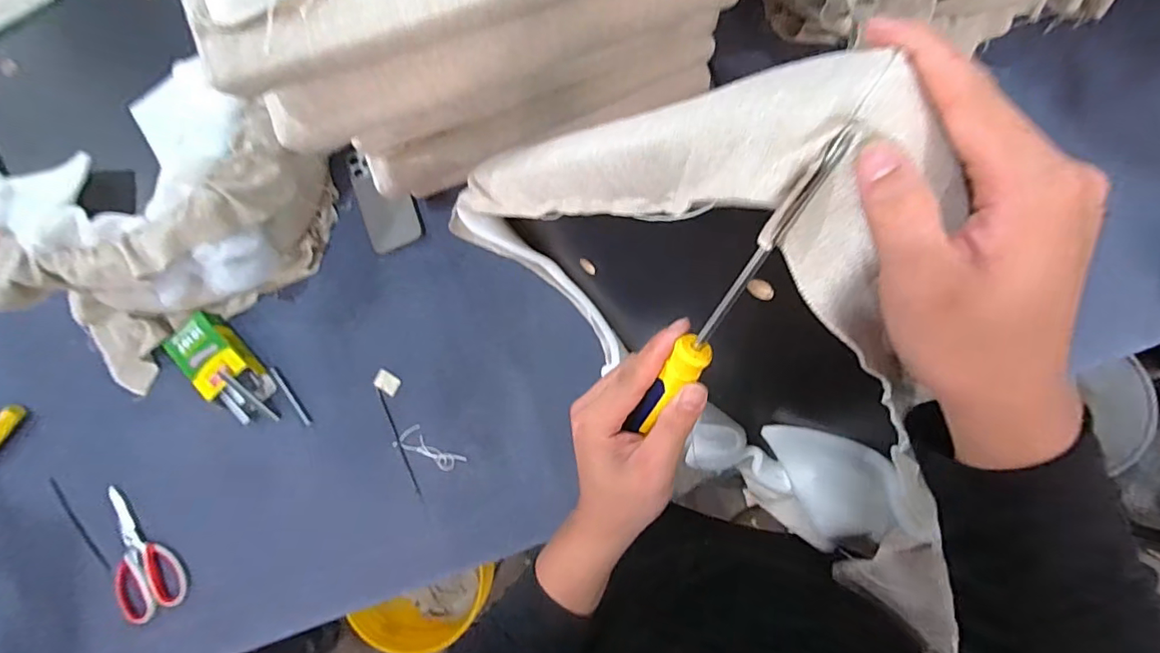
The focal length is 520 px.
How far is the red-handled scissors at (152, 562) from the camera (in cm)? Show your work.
Edges: (120, 491), (129, 623)
Real size across the line of sight ≈ 19.3 cm
Size in the image = √((129 − 120)² + (623 − 491)²) = 132 px
Distance from the camera = focal length × real size ÷ size in the image = 520 × 19.3 ÷ 132 = 76.0 cm
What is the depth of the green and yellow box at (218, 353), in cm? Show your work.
Edges: (192, 314), (265, 399)
Real size across the line of sight ≈ 16.6 cm
Size in the image = √((265 − 192)² + (399 − 314)²) = 112 px
Distance from the camera = focal length × real size ÷ size in the image = 520 × 16.6 ÷ 112 = 77.1 cm
